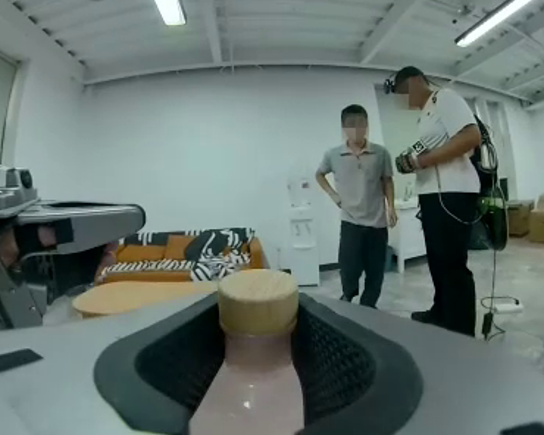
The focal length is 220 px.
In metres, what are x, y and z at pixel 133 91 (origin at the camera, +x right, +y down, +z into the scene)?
(-1.932, -1.713, 2.472)

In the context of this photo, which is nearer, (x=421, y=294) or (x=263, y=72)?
(x=421, y=294)

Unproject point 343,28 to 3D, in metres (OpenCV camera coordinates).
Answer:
(0.897, -2.227, 2.070)

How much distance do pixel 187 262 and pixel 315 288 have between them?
1.366m

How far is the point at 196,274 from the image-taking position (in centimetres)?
201.4

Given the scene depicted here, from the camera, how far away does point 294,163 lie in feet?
8.659

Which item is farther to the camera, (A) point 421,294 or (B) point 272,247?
(B) point 272,247

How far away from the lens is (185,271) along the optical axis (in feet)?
6.647

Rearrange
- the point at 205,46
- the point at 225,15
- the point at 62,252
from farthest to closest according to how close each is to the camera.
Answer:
the point at 205,46 → the point at 225,15 → the point at 62,252

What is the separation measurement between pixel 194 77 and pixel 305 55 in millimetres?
1519

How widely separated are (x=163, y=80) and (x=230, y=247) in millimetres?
2422

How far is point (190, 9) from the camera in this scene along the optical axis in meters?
1.615

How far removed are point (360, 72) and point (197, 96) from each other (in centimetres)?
237.7

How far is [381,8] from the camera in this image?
66.00 inches

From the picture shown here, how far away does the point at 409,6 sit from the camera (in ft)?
4.638

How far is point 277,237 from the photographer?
277.5cm

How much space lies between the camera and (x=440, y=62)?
2646 millimetres
